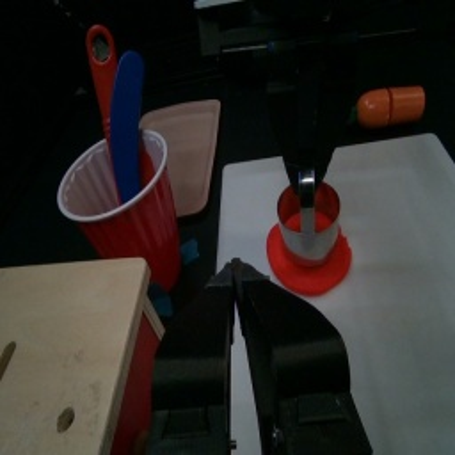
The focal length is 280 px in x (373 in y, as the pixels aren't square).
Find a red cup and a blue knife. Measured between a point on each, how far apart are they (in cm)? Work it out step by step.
Red cup: pixel (141, 231), depth ≈ 23.2 cm
Blue knife: pixel (127, 111), depth ≈ 25.8 cm
Offset across the image ≈ 8.8 cm
Depth offset = 25.8 - 23.2 = 2.6 cm
Straight-line distance = √(offset across the image² + depth offset²) = √(8.8² + 2.6²) = 9.2 cm
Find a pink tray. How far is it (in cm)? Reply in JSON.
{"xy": [185, 132], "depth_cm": 47.6}
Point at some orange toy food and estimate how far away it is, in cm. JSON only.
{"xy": [391, 103], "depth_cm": 35.4}
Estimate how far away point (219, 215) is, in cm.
35.1
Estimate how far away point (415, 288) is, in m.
0.250
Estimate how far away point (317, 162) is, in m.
0.220
